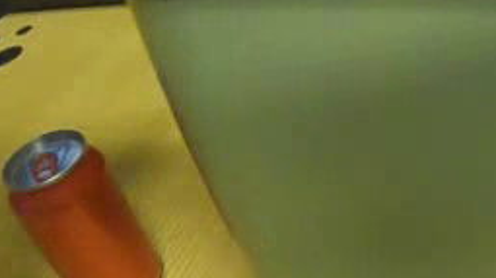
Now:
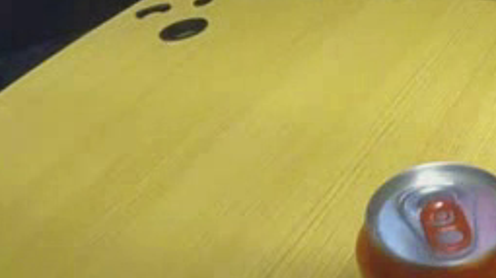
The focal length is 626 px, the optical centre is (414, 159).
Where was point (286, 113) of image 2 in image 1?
[57, 117]
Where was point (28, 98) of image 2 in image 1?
out of view
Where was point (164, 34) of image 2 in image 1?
out of view
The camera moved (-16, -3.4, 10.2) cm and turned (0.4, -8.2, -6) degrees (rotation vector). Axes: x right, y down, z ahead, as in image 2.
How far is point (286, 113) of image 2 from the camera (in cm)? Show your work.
Same point in image 1: (57, 117)
Lens distortion: too large to triangulate
Estimated depth ≈ 47.5 cm
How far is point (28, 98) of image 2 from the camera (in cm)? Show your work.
Same point in image 1: out of view, so can't triangulate
Estimated depth ≈ 55.9 cm
